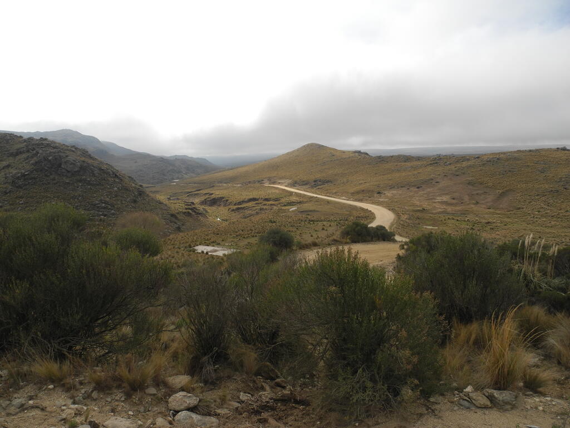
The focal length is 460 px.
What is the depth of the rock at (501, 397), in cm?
319.9
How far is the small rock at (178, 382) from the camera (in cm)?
376.1
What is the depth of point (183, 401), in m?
3.115
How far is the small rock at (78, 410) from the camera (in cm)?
312.4
